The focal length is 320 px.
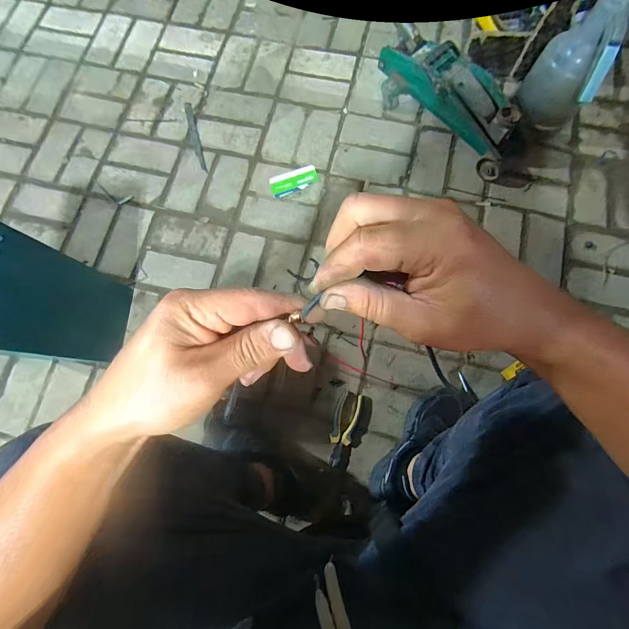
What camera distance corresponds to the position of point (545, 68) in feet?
2.301

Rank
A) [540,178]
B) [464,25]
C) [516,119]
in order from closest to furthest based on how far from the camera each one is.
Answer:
[516,119] → [540,178] → [464,25]

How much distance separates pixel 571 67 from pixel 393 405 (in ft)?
2.648

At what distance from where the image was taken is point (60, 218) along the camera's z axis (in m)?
0.810

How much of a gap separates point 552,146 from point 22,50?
146.6 cm

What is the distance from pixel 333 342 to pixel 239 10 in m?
1.022

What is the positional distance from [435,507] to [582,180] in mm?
864

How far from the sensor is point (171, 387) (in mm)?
164

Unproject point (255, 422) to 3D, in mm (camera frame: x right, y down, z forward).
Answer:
(-127, 234, 691)

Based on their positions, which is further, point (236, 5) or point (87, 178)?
point (236, 5)

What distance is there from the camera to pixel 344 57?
0.901 meters

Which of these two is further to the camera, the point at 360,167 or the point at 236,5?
the point at 236,5

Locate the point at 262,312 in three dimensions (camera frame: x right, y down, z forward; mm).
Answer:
(-29, -1, 179)

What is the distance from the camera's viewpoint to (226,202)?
803 millimetres

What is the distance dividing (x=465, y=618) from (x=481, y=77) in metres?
0.968

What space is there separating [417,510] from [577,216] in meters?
0.783

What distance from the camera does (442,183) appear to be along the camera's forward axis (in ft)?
2.615

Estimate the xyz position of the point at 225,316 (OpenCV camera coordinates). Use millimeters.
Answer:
(-48, 1, 174)

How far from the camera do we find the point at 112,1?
95.6cm

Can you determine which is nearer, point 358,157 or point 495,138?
point 495,138

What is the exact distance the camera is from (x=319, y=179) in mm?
816

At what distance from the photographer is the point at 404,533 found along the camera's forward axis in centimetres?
34.6

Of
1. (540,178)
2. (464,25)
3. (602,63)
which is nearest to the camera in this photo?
(602,63)
